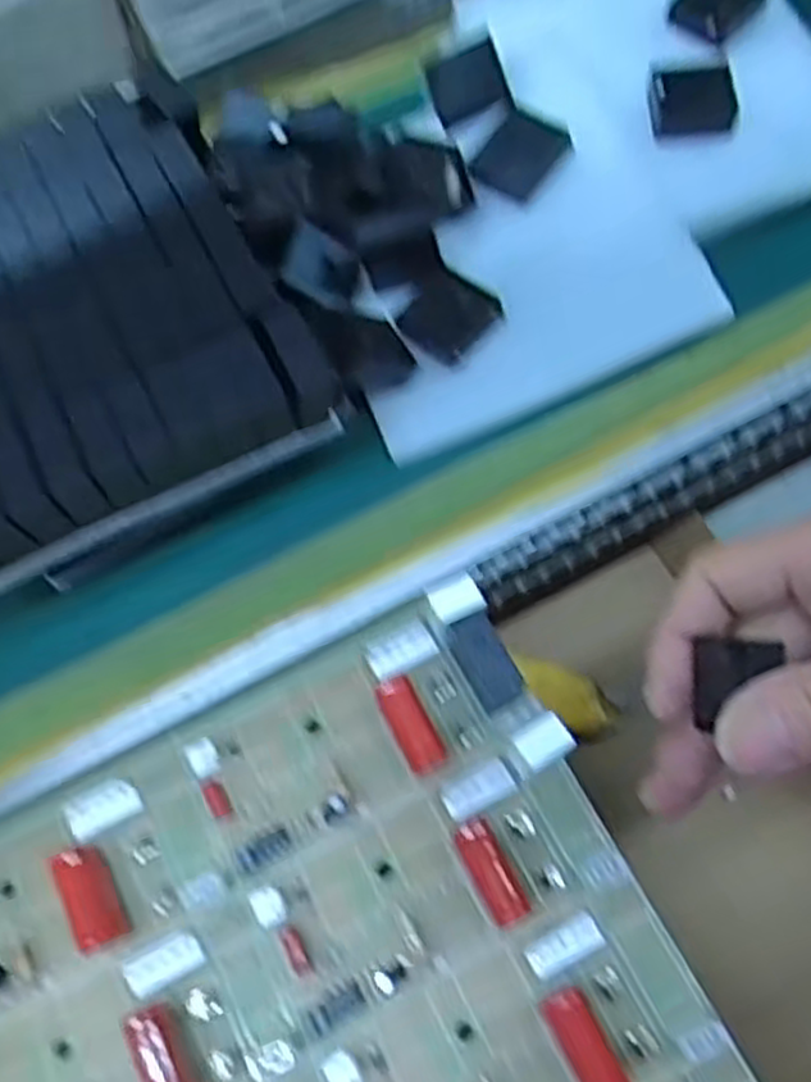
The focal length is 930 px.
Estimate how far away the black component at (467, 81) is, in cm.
32.0
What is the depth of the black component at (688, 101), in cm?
30.5
